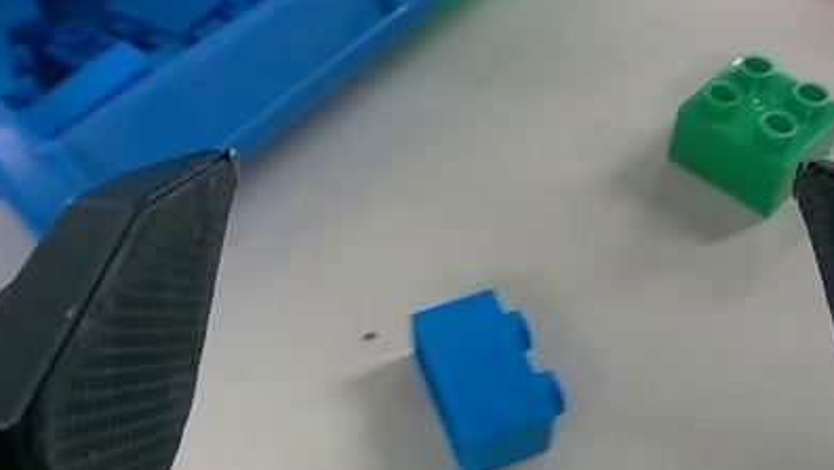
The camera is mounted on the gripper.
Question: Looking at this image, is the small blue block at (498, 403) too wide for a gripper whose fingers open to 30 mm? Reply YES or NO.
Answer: NO.

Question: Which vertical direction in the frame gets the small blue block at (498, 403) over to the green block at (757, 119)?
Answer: up

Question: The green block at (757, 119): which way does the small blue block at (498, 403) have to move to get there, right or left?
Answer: right

